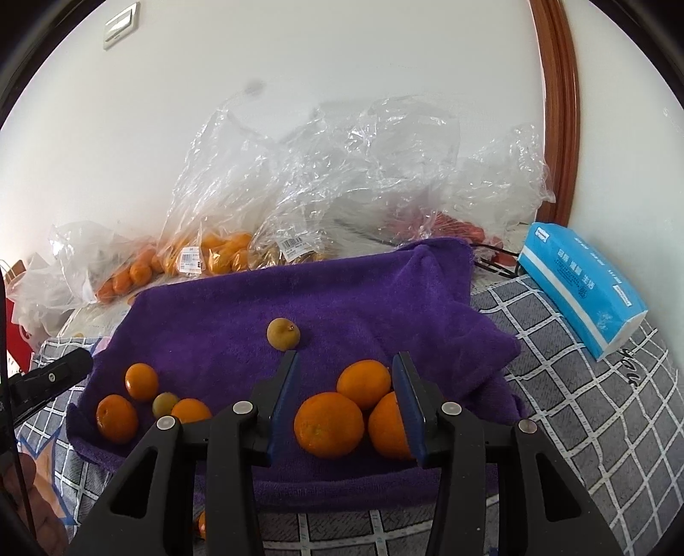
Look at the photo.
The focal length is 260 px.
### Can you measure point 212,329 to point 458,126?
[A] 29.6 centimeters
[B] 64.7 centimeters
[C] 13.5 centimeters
A

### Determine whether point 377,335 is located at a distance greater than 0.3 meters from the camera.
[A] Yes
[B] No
B

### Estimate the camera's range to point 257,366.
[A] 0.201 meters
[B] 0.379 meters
A

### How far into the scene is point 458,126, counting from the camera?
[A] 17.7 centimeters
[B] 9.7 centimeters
A

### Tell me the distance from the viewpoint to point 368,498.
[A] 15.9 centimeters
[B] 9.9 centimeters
B

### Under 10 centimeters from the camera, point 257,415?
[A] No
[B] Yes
B

